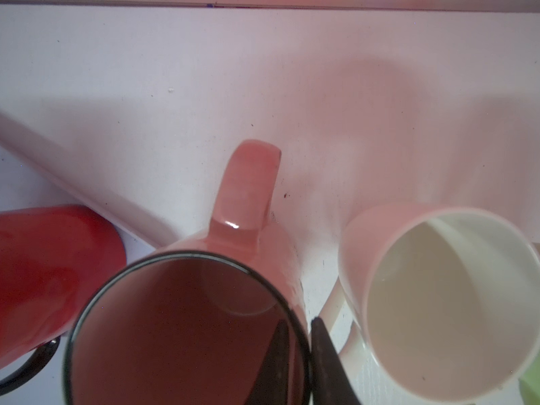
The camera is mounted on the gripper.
Operator: After a quarter turn clockwise of the image, which of the red mug located at (54, 250) or the cream mug located at (470, 331) lies closer to the left edge?
Robot: The cream mug.
Operator: Suppose the image is mirrored top-to-bottom; is the red mug located at (54, 250) then positioned higher in it than the cream mug located at (470, 331)?
Robot: No.
Operator: Which half of the picture would contain the red mug located at (54, 250), left or right, after a flip that keeps the top and bottom edges where they are?
Robot: Right.
Operator: A person faces the camera. To push the cream mug located at (470, 331) toward the red mug located at (54, 250), which way should they slide it, their right or left?
Robot: Right.
